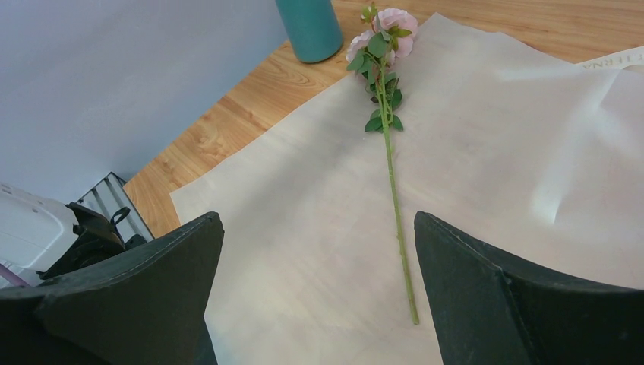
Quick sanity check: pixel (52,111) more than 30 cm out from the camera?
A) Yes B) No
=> A
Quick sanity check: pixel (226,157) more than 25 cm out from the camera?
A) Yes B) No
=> A
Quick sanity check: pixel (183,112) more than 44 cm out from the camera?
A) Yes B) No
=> A
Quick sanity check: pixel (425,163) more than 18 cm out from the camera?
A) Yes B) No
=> A
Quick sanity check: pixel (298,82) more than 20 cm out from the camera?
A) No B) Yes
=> B
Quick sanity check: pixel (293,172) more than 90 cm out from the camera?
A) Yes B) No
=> B
